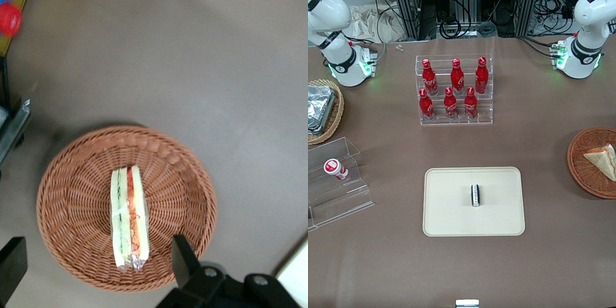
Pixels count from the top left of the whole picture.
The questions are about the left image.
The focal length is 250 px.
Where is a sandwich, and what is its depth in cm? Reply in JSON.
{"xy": [129, 217], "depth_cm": 36.9}
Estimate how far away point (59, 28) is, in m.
0.401
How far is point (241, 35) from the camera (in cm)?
39.8
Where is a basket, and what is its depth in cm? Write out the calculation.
Location: (183, 174)
Opposite edges: (59, 262), (193, 154)
Size in the image = √((193 − 59)² + (262 − 154)²) = 172 px
Real size ≈ 29.6 cm
Distance = focal length × real size ÷ size in the image = 250 × 29.6 ÷ 172 = 43.0 cm
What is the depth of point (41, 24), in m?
0.400
